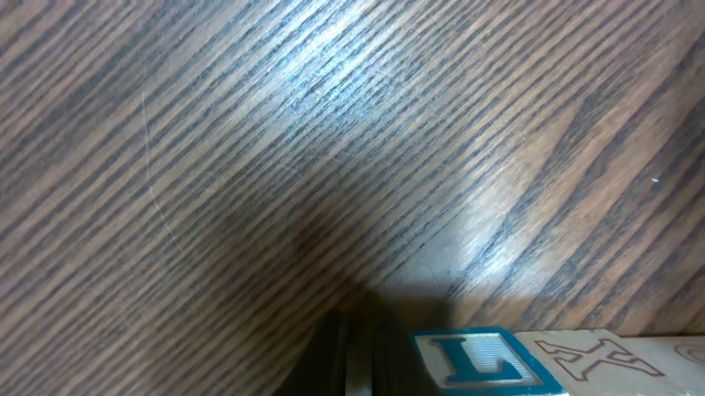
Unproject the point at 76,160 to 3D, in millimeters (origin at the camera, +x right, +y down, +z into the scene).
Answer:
(-70, -10, 91)

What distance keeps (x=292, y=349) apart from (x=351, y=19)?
8.8 centimetres

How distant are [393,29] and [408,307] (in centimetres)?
7.3

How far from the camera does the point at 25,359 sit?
0.095 meters

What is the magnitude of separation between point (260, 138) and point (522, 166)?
0.069 metres

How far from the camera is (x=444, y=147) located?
0.093m

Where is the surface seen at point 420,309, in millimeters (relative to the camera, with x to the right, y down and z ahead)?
(19, 30, 97)

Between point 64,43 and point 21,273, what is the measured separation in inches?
2.36

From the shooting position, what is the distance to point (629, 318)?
99 millimetres

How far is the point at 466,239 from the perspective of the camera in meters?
0.096

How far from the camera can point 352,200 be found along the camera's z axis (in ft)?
0.308

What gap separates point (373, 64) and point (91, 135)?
7.4cm

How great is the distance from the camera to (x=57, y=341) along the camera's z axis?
0.311ft

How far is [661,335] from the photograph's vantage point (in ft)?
0.328

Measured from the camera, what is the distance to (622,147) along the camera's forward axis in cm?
9.4

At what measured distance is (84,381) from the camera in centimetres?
9.6

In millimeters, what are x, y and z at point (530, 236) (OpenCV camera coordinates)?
(48, 10, 96)

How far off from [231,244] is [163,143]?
31 mm
